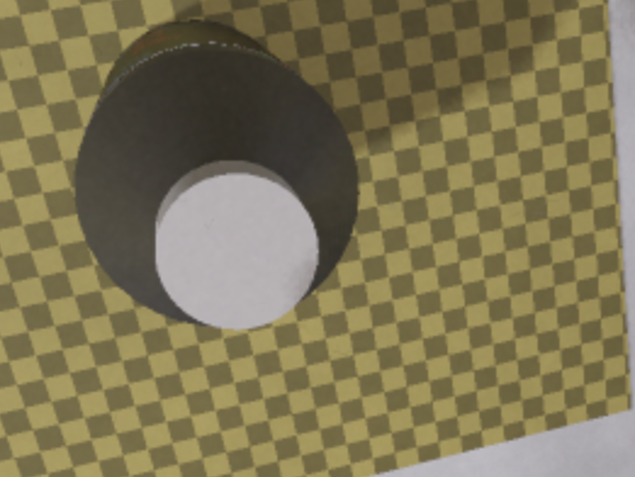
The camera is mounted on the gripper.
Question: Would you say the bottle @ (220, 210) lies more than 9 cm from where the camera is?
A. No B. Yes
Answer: B.

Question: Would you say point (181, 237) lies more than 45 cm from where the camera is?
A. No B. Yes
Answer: A.

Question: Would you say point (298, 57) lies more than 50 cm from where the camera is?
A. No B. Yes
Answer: A.

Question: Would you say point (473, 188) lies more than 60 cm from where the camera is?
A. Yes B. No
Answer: B.

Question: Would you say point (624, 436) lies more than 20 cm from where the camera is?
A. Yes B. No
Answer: A.

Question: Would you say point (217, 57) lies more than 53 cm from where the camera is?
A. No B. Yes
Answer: A.

